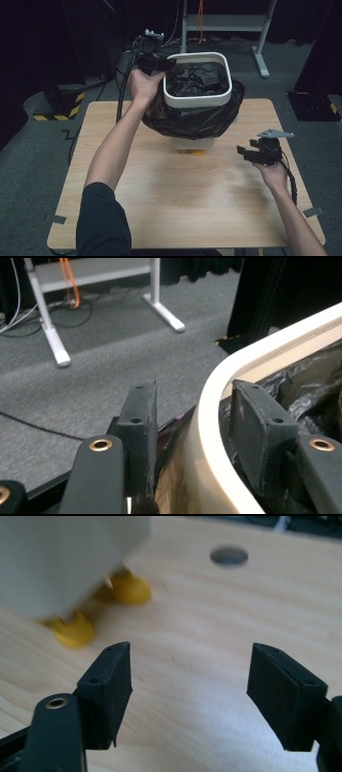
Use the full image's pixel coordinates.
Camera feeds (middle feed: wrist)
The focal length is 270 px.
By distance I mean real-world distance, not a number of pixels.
I'm wondering how far point <184, 275> is from point <211, 319>. Roughly is fine.
Answer: Around 2 ft
How far is point <184, 275> from where the picture was taken? Roughly is fine.
Answer: Around 7 ft
Which is nearest the camera out of point <179, 286> and point <331, 261>?
Answer: Point <331, 261>
Is point <211, 319> more distant from the camera than 4 ft? Answer yes or no.
Answer: Yes
Give the depth of point <113, 280> relative to the camera. Roughly is fine.
Answer: Around 6 ft
Not the pixel distance, the real one: how far is point <179, 286> from point <4, 410>? Roughly is fine.
Answer: Around 5 ft
